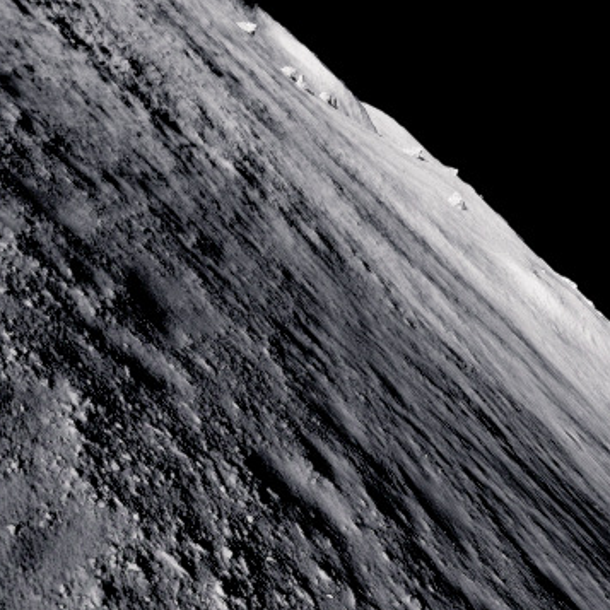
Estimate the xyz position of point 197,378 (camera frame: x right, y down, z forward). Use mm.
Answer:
(-941, 636, 5359)

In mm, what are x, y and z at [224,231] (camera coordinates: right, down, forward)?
(-1619, -1622, 11844)

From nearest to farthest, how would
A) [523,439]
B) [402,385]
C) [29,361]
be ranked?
[29,361]
[402,385]
[523,439]

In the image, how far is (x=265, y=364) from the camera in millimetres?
6931

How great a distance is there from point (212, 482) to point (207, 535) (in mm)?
524

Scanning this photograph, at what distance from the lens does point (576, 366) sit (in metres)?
58.5

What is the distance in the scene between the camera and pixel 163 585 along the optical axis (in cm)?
315

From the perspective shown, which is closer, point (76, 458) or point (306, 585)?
point (76, 458)

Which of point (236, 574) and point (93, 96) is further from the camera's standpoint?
point (93, 96)

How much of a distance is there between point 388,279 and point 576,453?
11293 millimetres

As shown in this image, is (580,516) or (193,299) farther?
(580,516)

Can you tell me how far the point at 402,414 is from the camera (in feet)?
31.4

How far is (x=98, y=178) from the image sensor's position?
8.60 meters

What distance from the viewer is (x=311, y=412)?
667 centimetres

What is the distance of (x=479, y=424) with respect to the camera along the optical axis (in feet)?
46.6

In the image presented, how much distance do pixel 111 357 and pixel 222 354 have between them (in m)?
1.75

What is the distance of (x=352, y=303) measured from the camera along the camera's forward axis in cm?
1542

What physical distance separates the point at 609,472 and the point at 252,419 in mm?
26883

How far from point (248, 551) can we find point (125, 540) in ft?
2.98

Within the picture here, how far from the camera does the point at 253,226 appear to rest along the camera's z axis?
14463 millimetres

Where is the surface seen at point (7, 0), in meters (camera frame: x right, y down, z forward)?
(-7.97, -8.36, 15.31)

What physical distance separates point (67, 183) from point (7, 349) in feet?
13.7

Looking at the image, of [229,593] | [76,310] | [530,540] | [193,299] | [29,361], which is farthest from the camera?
[530,540]
